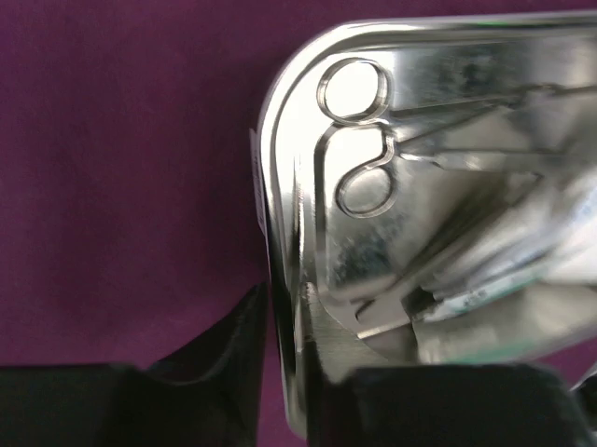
[request] What is the distance between the camera and pixel [11, 231] (m)?
[reply] 0.118
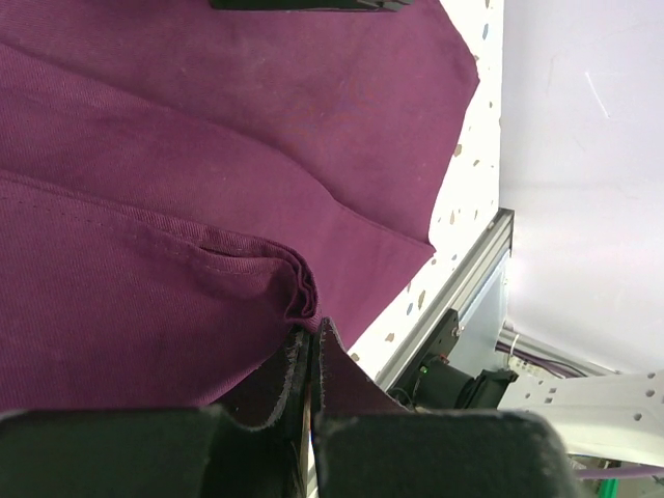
[request] What is the distance between the camera and pixel [514, 39] (m)?
[reply] 0.452
